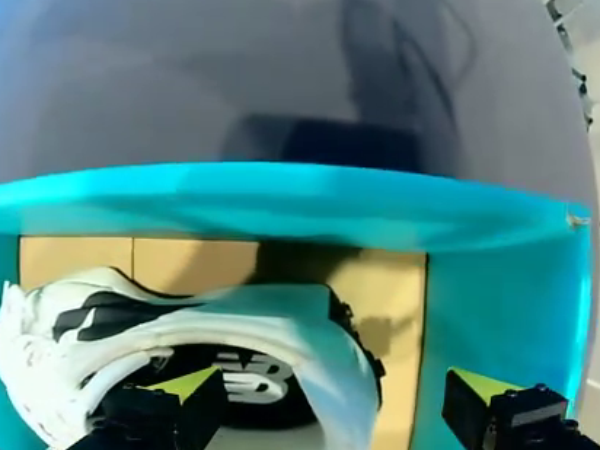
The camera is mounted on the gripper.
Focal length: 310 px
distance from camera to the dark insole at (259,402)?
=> 148 mm
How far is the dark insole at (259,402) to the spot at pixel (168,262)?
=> 112 mm
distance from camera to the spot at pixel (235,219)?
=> 113 mm
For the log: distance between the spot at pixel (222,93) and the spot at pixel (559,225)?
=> 232 mm
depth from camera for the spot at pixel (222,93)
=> 223 mm
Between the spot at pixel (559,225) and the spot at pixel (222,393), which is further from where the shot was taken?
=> the spot at pixel (222,393)
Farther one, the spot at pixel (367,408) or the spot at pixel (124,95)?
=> the spot at pixel (124,95)
